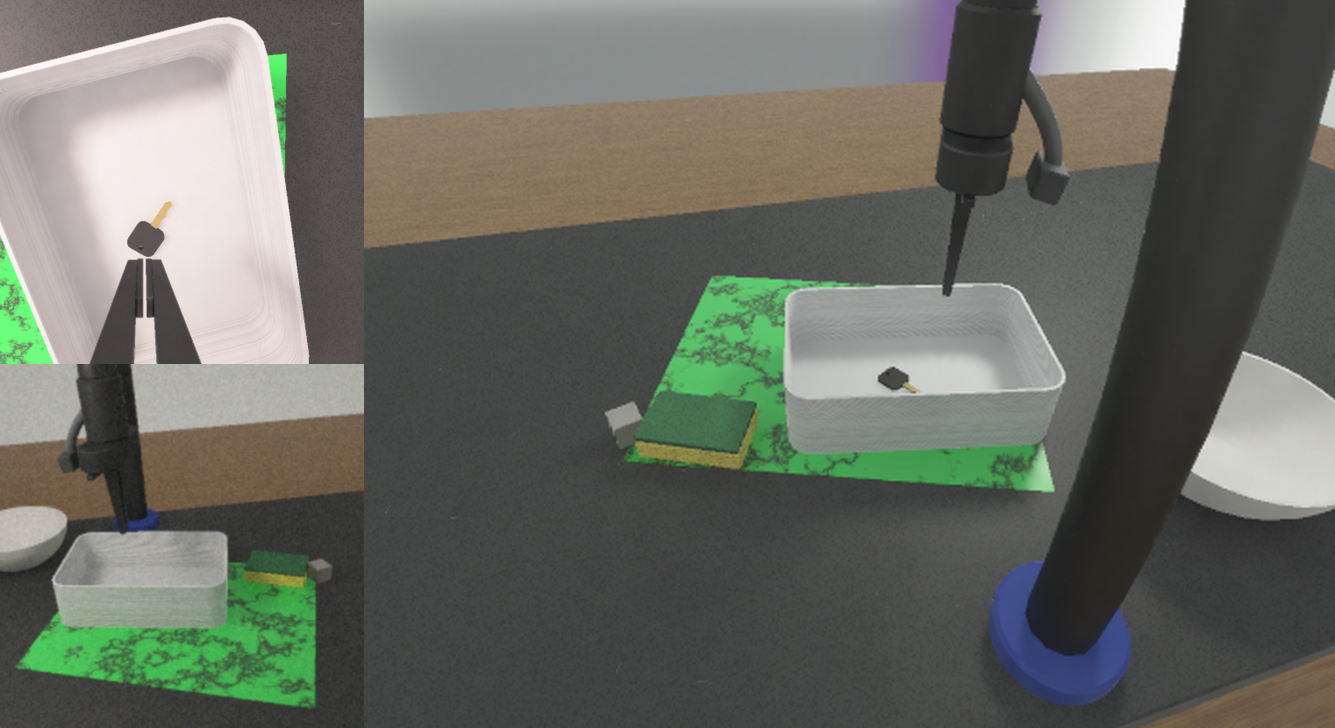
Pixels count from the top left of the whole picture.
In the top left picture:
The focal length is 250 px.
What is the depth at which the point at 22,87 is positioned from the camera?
0.469 feet

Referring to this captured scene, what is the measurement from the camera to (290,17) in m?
0.205

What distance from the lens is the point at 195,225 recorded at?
0.227 m

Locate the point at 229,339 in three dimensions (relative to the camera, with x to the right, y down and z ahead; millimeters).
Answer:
(41, 140, 236)

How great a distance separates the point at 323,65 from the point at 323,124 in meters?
0.048

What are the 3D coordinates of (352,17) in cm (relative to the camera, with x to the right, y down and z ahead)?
(13.2, -12.8, 21.4)

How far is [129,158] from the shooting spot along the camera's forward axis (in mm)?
203

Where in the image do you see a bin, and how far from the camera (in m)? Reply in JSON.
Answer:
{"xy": [117, 171], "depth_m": 0.203}

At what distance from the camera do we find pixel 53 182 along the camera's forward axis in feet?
0.641

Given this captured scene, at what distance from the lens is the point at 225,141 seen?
8.43 inches

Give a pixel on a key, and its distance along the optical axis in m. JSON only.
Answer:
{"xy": [148, 234], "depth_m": 0.217}

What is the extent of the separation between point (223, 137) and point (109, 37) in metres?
0.117

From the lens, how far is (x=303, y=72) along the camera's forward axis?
0.217 meters

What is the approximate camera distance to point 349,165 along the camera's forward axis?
0.244 meters

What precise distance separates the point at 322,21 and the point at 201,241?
20.1cm
